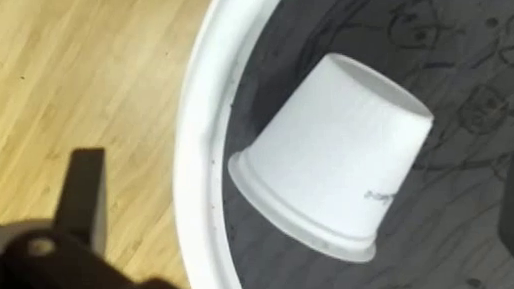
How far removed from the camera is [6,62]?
0.439 m

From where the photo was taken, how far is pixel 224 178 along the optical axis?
247mm

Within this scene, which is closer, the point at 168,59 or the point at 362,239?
the point at 362,239

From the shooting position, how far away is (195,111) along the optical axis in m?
0.232

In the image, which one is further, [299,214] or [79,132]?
[79,132]

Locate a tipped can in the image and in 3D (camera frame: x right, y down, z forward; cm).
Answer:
[339, 157], at (2.2, 0.3, 20.1)

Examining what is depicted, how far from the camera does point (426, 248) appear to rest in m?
0.258

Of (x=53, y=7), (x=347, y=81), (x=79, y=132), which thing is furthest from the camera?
(x=79, y=132)

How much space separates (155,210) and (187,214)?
0.781ft

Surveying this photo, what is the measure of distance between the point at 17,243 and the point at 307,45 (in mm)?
130

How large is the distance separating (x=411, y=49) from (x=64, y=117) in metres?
0.285

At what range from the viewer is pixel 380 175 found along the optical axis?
0.665 feet

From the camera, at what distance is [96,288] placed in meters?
0.101

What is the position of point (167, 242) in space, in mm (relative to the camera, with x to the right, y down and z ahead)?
(-61, 65, 495)

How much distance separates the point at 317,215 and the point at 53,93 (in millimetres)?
286

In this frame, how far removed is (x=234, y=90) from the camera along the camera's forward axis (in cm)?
22.8

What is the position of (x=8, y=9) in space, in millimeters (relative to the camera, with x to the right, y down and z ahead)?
(-148, -80, 421)

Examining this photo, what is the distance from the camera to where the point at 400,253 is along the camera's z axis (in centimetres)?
26.0
